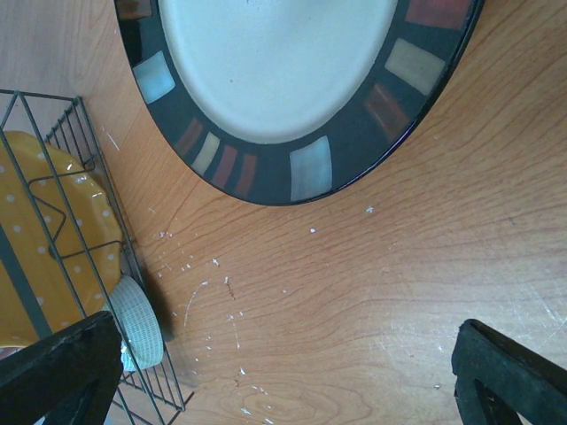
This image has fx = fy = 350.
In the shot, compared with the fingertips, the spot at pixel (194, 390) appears lower.
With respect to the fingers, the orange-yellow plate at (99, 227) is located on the left.
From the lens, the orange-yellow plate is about 0.380 m away.
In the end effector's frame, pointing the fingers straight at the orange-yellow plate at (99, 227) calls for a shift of 0.207 m left and 0.120 m down.
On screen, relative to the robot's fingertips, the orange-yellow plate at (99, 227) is higher.
